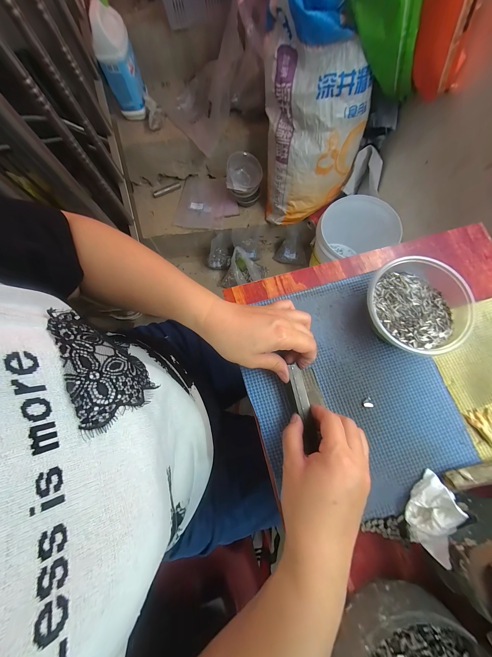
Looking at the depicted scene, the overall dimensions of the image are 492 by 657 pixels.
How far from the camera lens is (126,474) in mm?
164

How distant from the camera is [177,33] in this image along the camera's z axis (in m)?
0.748

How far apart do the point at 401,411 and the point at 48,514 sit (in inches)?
13.12

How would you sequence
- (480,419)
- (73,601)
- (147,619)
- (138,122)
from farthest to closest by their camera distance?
1. (138,122)
2. (147,619)
3. (480,419)
4. (73,601)

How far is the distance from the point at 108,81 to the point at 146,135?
167 mm

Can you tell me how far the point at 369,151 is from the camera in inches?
28.52

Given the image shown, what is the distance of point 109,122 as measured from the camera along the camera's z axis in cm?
78.4

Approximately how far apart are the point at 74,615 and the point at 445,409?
0.367 metres

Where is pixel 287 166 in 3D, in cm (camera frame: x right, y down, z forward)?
(13.4, -51.4, 71.2)

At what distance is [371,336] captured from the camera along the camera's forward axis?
11.41 inches

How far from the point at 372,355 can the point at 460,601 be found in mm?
250

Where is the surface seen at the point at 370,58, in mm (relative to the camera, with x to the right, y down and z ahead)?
(301, -648, 538)

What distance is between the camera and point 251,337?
0.729 feet

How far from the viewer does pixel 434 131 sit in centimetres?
58.6

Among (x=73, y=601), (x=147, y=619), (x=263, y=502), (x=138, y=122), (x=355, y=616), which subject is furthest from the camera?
(x=138, y=122)

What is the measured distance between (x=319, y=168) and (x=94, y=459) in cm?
88.6

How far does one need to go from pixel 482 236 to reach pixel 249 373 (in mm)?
399

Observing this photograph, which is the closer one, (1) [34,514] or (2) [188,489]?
(1) [34,514]

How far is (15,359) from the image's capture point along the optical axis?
13.5 cm

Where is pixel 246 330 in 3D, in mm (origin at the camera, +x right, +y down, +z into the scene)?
(1, 2, 223)

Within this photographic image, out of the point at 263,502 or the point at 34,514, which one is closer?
the point at 34,514

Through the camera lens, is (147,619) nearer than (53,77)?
Yes

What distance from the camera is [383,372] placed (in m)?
0.279
